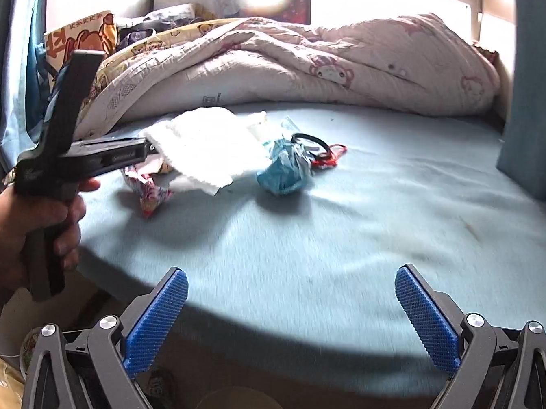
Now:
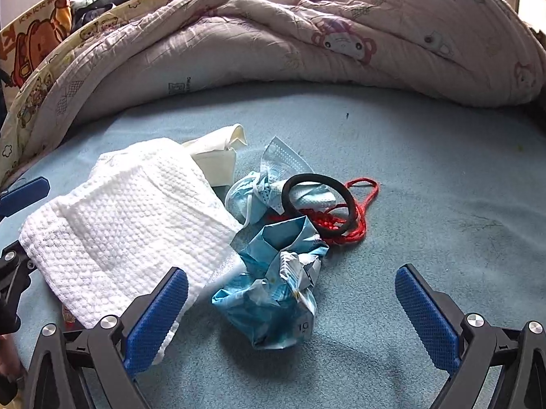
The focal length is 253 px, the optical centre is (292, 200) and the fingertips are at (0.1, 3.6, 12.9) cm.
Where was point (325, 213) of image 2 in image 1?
[313, 154]
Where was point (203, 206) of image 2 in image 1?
[241, 157]
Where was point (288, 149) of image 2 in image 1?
[294, 125]
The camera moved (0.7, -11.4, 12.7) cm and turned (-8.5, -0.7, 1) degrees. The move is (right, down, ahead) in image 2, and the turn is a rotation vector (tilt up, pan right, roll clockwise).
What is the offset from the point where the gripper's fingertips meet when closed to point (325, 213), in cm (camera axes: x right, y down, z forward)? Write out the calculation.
In image 1: (313, 154)
Lens distortion: small
Without the rotation = (313, 154) rotated by (8.5, 0.7, -1) degrees = (316, 113)
Shift in y = 113 - 213 = -100 px
Pixels from centre = 113 - 200 = -87 px
Depth = (focal length * move down - pixels from centre * move ahead) / shift = (253 * (-11.4) - (-87) * 12.7) / (-100) = (-2884.2 - (-1104.9)) / (-100) = -1779.3 / (-100) = 17.8 cm
Right of the camera = (x - centre x) * depth / focal length = (325 - 292) * 17.8 / 253 = 2.3 cm
Down from the camera = (y - centre y) * depth / focal length = (213 - 200) * 17.8 / 253 = 0.9 cm
From the fingertips = (right, down, depth) - fingertips = (2.3, 0.9, 17.8) - (0.1, 3.6, 12.9) = (2.2, -2.7, 4.9) cm
Between the fingers? no
